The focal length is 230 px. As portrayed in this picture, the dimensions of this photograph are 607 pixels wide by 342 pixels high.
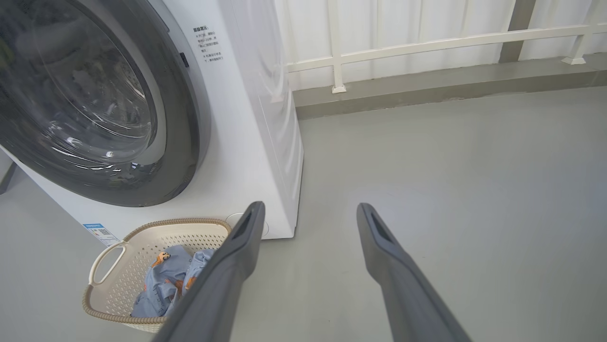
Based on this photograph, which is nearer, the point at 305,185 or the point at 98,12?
the point at 98,12

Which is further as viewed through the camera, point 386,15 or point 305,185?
point 386,15

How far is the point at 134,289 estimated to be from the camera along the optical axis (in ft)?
1.716

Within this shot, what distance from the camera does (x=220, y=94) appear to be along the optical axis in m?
0.365

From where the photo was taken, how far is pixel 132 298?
1.686 feet

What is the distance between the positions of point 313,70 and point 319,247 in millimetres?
909

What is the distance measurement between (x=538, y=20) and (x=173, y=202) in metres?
1.499

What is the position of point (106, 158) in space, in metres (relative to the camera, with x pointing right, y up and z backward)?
(-0.400, 0.023, -0.464)

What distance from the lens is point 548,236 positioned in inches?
18.66

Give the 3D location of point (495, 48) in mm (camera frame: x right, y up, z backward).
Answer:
(918, 577, -1070)

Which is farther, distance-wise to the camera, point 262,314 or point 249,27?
point 262,314

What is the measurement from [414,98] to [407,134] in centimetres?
26.4

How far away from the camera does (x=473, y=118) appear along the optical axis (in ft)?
2.931

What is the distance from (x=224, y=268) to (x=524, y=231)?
0.675m

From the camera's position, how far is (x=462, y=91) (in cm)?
100.8

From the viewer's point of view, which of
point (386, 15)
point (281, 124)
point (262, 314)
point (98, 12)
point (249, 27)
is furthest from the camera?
point (386, 15)

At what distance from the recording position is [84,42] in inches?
14.34

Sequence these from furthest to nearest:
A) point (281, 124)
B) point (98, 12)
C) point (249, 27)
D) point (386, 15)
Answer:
point (386, 15) > point (281, 124) > point (249, 27) > point (98, 12)

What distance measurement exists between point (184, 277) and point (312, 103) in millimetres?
868

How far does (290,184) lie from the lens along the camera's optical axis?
61.3cm

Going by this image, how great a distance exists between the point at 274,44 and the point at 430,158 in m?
0.584

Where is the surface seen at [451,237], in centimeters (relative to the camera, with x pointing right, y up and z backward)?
(33.8, -15.3, -52.3)

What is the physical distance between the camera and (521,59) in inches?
42.38
